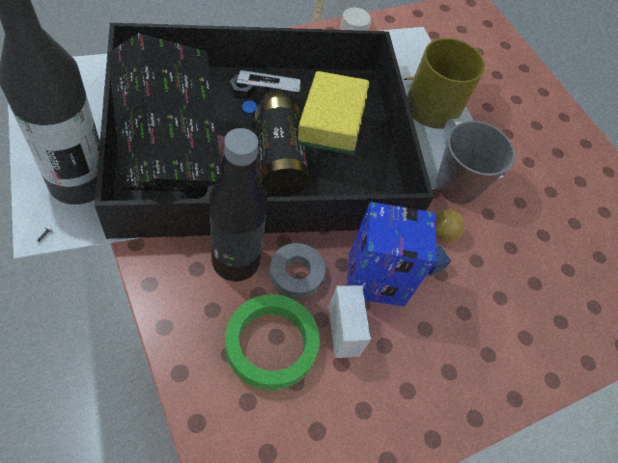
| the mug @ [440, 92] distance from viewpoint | 31.5 in |
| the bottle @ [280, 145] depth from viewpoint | 28.4 in |
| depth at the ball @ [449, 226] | 28.6 in |
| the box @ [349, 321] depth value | 24.4 in |
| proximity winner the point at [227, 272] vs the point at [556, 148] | the point at [227, 272] |
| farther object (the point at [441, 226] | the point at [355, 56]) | the point at [355, 56] |
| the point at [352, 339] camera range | 24.0 in |
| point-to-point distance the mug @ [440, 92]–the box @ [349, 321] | 14.8 in |
